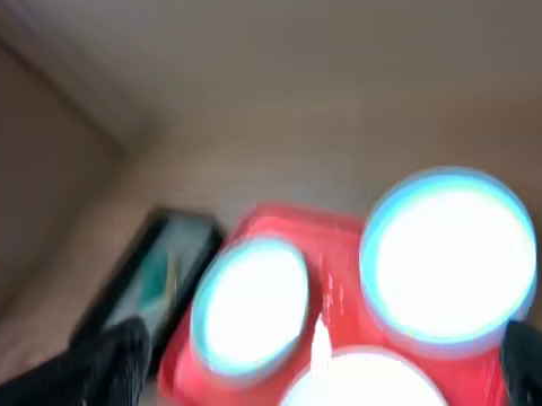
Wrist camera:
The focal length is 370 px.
Query: How far forward, along the gripper's axis, is the red tray at x=324, y=232 from the tips of the jaws? Tell me briefly.
Result: 384mm ahead.
